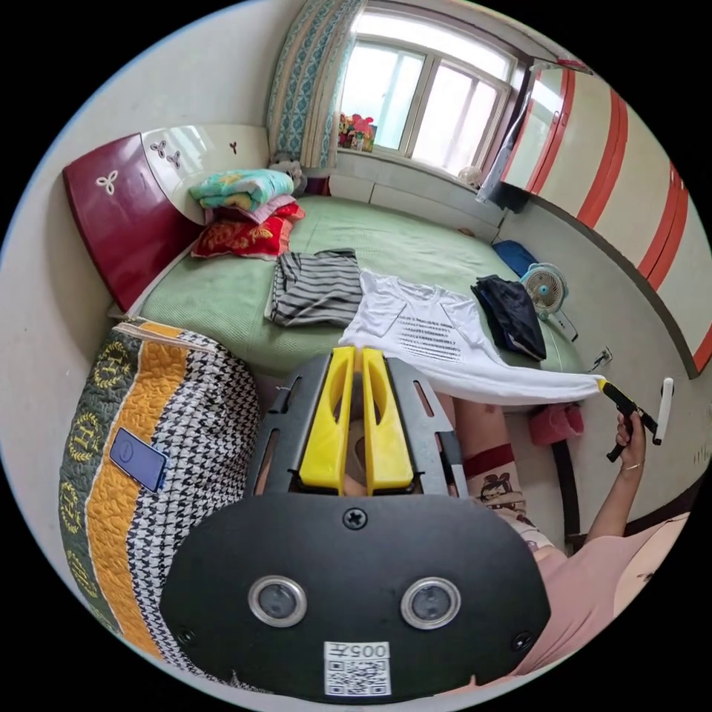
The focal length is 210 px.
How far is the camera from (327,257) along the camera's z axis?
72.7cm

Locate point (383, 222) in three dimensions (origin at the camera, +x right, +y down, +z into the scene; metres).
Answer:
(0.171, -0.958, 1.254)

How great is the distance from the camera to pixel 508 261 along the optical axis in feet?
4.71

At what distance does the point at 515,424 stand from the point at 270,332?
1.44 meters

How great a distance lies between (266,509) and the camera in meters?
0.05

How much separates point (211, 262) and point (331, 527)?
0.95m

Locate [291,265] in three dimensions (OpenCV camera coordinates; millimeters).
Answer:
(-233, -329, 652)

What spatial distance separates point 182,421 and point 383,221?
5.061ft

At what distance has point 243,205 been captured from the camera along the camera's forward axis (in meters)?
0.62

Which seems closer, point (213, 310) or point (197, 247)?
point (213, 310)

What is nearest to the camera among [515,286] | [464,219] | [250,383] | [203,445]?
[203,445]

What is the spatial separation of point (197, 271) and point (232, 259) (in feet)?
0.49

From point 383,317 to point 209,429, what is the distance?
1.884 feet

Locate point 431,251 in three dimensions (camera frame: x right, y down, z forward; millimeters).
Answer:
(433, -659, 1111)

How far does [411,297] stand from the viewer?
716 mm

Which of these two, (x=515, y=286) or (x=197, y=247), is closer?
(x=197, y=247)

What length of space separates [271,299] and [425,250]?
3.109 ft

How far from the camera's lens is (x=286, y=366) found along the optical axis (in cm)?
54.0

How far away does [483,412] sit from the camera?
0.50 m

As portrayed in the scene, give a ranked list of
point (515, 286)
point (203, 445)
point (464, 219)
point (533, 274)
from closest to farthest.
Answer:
point (203, 445)
point (515, 286)
point (533, 274)
point (464, 219)

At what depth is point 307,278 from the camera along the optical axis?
0.63 meters

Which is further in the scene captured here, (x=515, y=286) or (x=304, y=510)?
(x=515, y=286)

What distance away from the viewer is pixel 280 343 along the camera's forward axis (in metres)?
0.53
